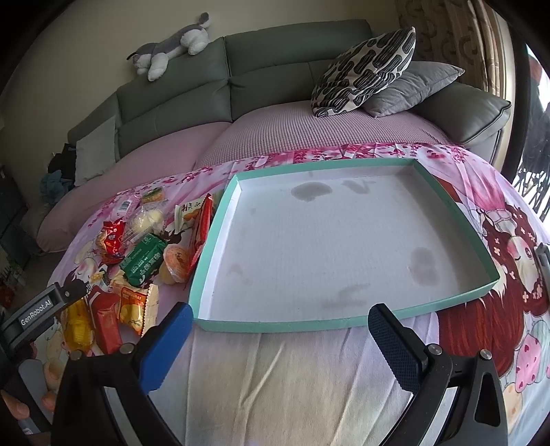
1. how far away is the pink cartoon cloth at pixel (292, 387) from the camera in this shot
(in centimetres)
13.2 cm
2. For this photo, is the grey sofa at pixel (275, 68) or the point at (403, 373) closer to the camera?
the point at (403, 373)
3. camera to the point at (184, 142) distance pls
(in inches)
26.7 in
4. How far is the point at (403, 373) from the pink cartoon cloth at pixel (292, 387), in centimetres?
9.8 cm
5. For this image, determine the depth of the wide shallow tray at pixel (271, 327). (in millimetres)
155 mm
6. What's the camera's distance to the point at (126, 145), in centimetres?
92.9 cm
